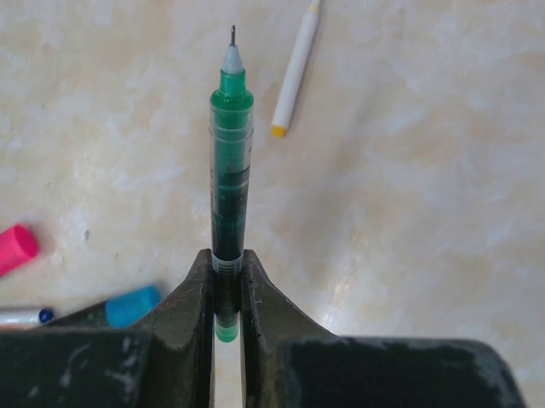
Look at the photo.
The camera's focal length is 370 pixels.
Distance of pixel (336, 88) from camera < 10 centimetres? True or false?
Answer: False.
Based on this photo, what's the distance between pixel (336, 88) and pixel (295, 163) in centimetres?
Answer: 5.0 centimetres.
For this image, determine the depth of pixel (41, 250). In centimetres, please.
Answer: 24.5 centimetres.
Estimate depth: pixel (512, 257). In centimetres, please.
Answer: 21.8 centimetres.
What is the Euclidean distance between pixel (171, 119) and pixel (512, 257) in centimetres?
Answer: 21.7 centimetres.
